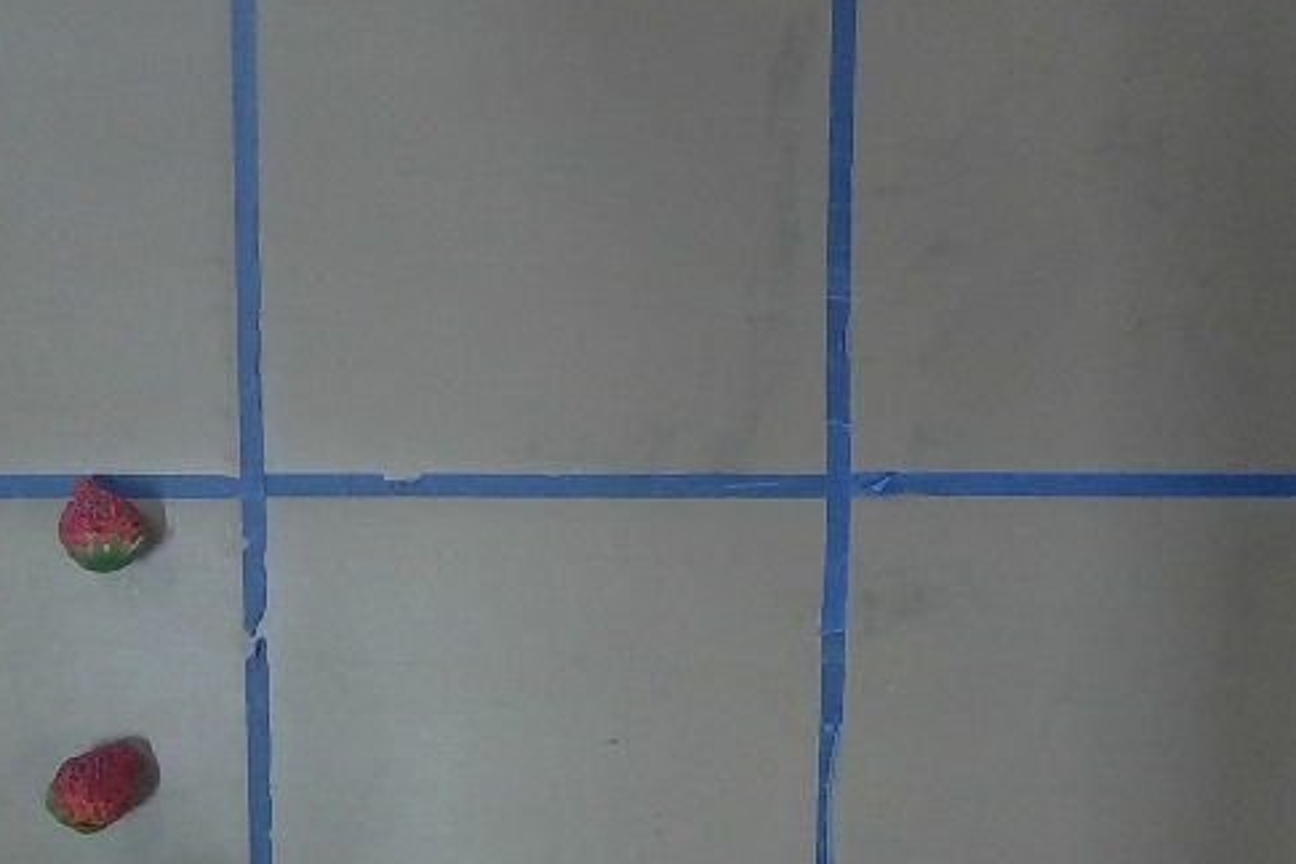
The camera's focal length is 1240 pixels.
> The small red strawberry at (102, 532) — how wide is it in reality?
1.3 inches
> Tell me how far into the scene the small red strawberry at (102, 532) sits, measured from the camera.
About 19.5 inches from the camera.
